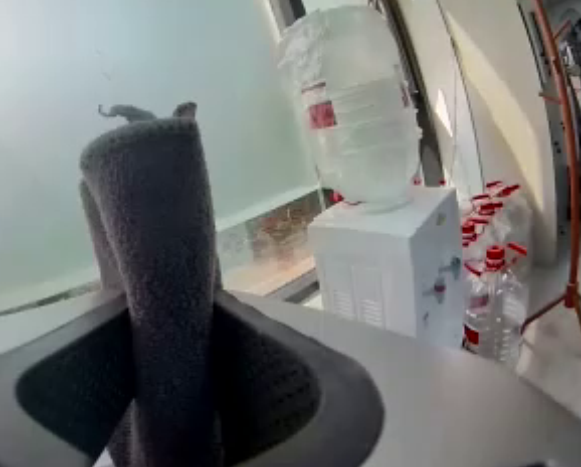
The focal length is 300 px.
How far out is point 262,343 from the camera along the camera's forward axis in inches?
3.45

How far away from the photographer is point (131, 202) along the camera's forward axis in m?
0.078

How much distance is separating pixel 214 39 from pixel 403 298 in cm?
108.2

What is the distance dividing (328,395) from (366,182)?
69.4 centimetres

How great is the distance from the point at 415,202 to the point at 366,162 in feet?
0.566

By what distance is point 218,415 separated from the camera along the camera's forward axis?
0.359 feet

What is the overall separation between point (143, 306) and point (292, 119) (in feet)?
4.393

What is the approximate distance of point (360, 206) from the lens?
0.798m

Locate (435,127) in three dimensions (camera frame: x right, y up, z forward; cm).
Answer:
(93.8, 60.2, 189.4)

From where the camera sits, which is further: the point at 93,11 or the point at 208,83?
the point at 208,83

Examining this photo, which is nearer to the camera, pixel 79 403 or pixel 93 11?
pixel 79 403

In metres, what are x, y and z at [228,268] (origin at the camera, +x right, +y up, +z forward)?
(-0.252, -0.152, 1.293)

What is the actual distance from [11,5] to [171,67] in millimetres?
635

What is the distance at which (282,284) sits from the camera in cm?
141.7

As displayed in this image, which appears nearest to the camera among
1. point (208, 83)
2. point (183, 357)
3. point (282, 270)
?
point (183, 357)

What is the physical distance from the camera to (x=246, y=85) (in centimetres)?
114.3

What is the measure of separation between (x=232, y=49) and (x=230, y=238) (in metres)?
0.790

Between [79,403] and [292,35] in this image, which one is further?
[292,35]

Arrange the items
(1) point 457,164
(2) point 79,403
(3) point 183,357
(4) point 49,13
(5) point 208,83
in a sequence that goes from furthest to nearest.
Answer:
(1) point 457,164
(5) point 208,83
(4) point 49,13
(3) point 183,357
(2) point 79,403

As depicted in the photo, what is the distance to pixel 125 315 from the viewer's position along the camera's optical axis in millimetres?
85

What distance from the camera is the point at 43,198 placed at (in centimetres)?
72.4

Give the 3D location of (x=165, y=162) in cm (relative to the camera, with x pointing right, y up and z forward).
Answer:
(-3.5, 2.0, 8.0)

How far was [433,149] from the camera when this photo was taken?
6.389 feet
